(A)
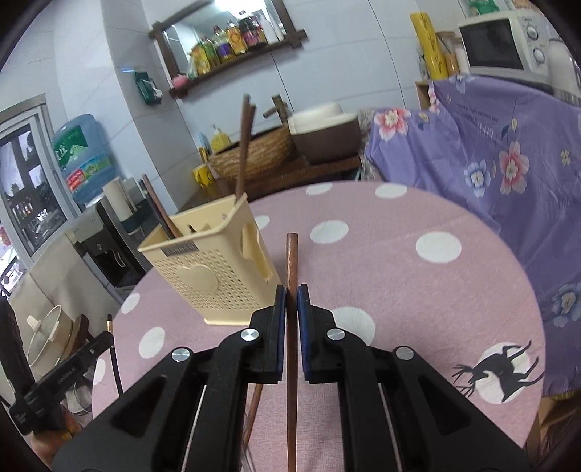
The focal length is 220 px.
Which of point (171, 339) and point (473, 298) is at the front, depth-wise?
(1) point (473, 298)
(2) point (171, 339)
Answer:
1
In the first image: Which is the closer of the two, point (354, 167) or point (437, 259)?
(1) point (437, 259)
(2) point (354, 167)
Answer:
1
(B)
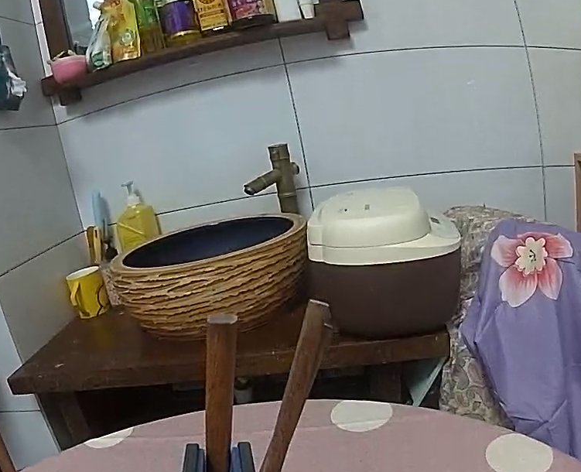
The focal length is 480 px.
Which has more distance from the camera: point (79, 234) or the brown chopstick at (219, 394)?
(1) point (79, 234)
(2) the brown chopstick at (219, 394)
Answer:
1
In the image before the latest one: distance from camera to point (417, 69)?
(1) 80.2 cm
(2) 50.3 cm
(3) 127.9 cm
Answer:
1
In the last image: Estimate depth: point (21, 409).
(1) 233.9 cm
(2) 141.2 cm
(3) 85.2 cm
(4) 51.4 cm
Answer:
3
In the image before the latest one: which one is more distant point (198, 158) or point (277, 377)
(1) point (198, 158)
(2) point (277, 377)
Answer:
1
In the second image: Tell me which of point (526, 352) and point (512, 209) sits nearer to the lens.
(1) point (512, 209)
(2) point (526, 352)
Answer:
2
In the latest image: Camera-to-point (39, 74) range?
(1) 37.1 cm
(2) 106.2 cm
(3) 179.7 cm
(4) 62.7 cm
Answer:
2
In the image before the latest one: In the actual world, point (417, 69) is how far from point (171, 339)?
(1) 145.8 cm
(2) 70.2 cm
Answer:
1
